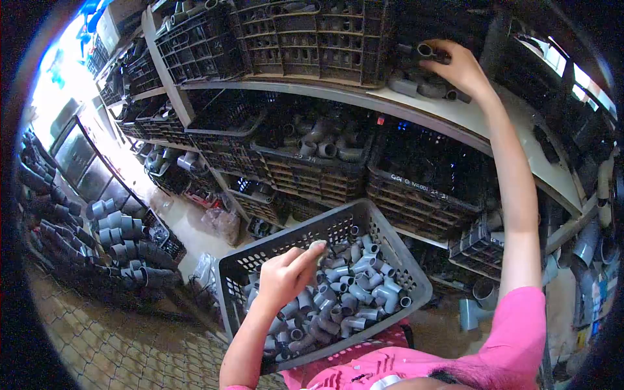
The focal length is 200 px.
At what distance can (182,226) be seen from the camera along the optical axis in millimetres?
1311

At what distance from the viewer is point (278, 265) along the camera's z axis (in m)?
0.310

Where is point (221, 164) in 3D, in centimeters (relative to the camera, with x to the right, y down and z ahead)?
(-37.8, -13.5, 66.9)

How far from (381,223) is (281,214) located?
1.948 feet

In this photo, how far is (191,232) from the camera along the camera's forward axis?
1.293m

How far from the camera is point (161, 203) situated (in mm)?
1354

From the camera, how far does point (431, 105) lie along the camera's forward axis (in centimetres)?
29.3

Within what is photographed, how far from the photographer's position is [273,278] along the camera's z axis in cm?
29.3

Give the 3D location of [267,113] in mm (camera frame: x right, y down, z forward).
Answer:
(-179, -279, 586)

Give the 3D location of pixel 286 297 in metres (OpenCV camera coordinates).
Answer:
(-0.059, 0.160, 0.299)

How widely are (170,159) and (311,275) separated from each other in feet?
3.467

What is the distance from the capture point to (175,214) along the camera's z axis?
1.352 metres

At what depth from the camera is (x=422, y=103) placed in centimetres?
29.5

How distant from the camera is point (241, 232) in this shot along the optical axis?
117.2cm
